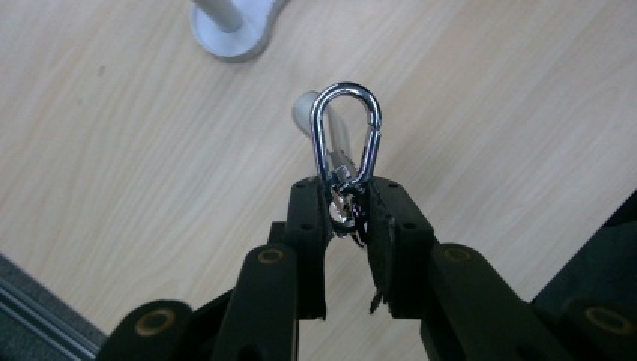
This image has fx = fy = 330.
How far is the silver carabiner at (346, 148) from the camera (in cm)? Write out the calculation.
Actual size ~ 3.4 cm
Edge pixels: (346, 83), (346, 191)
Apparent size = 191 - 83 = 108 px
Distance = focal length * actual size / apparent size = 330 * 3.4 / 108 = 10.4 cm
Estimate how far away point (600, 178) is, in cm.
24.9
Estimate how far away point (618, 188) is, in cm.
25.0
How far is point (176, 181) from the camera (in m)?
0.271
